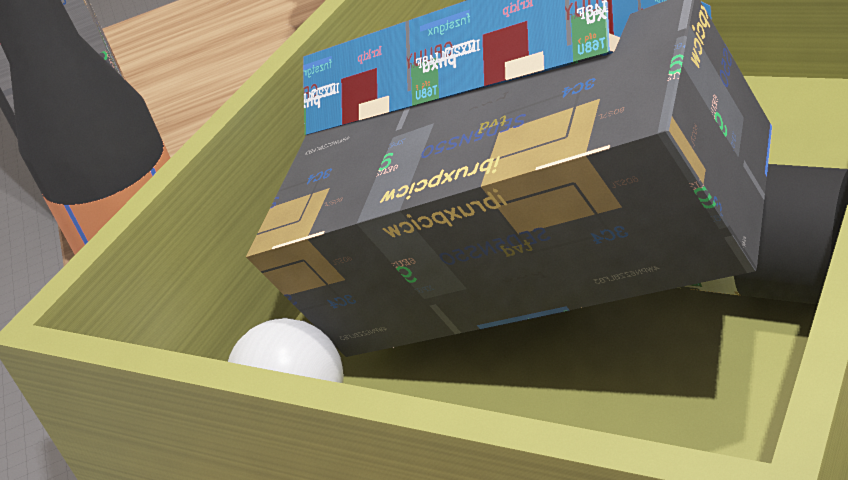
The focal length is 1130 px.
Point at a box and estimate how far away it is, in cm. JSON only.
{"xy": [528, 193], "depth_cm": 41.4}
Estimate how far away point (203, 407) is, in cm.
38.9
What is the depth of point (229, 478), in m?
0.415
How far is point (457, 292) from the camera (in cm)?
46.9
